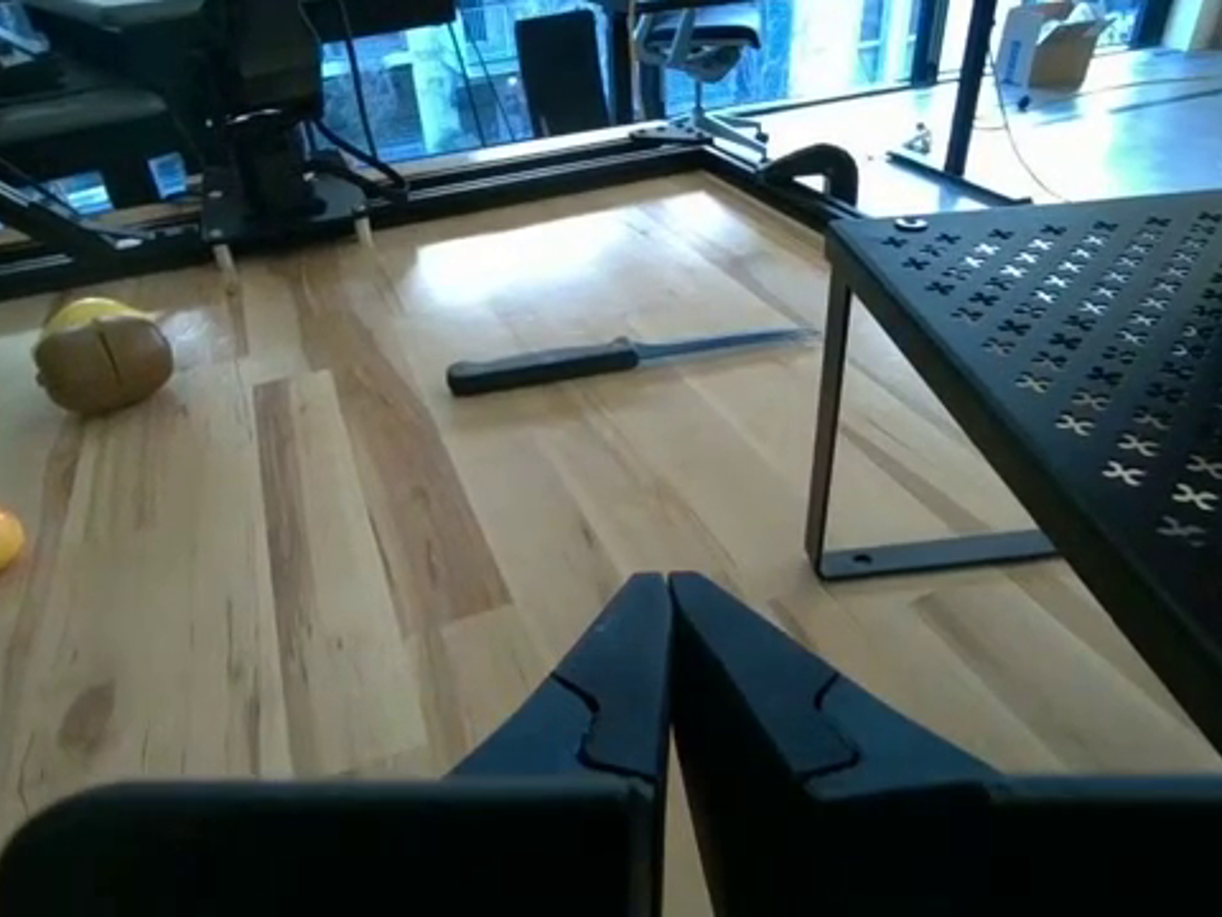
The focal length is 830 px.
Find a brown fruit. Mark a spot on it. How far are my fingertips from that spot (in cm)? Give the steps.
Where the fingertips would meet: at (679, 599), depth: about 10.9 cm
Brown fruit: at (105, 360), depth: about 44.0 cm
Forward = object depth - fingertip depth = 44.0 - 10.9 = 33.1 cm
Right of the fingertips: about -27.6 cm
Down from the fingertips: about -7.1 cm
Straight-line distance = sqrt(forward^2 + right^2 + down^2) = sqrt(33.1^2 + (-27.6)^2 + (-7.1)^2) = 43.7 cm
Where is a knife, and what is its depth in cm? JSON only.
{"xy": [477, 378], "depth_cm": 44.9}
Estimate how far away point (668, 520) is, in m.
0.355
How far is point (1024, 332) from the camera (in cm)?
19.1
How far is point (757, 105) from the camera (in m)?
3.651
